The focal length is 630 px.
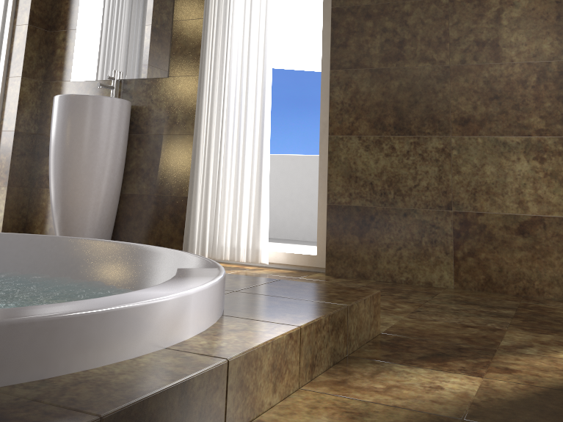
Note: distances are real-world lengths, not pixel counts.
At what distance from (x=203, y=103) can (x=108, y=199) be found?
78 centimetres

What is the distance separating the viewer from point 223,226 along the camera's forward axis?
3.62 m

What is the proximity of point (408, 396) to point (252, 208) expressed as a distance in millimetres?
2170

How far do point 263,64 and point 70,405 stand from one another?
2826 millimetres

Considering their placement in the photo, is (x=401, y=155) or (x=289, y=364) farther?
(x=401, y=155)

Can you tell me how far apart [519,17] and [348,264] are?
150 centimetres

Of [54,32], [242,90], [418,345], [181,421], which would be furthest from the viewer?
[54,32]

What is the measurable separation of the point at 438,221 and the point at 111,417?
2.52 m

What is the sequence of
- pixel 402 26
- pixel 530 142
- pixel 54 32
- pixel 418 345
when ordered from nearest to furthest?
1. pixel 418 345
2. pixel 530 142
3. pixel 402 26
4. pixel 54 32

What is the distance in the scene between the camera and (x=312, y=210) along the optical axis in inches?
244

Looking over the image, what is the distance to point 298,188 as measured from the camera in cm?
626

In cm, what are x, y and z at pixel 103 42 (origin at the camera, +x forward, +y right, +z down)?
(401, -117, -108)

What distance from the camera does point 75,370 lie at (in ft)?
3.41

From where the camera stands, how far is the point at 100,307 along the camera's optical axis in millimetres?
1097

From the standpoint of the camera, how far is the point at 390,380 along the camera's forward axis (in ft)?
5.19

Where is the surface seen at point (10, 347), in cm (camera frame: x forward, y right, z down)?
(96, -38, 19)

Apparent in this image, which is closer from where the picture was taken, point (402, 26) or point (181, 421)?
point (181, 421)

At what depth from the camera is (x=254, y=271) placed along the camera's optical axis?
3459 millimetres

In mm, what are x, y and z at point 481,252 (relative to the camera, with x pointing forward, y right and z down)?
(3130, 928, 181)

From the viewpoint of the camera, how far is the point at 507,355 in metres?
1.89

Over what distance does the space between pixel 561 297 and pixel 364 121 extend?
3.89 feet

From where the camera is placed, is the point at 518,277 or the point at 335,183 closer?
the point at 518,277

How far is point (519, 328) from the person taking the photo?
2.30 meters
